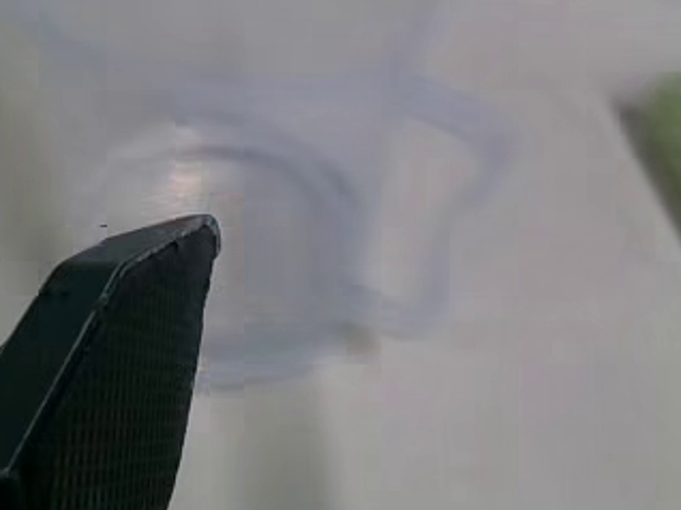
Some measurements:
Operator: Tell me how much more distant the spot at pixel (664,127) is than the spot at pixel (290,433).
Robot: 70 mm.
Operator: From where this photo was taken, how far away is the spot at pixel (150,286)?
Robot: 83 mm.
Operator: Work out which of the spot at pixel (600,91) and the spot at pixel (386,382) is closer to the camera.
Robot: The spot at pixel (386,382).
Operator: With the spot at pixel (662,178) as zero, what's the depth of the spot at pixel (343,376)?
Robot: -77 mm.
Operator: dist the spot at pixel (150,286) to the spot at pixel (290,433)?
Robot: 149 mm.
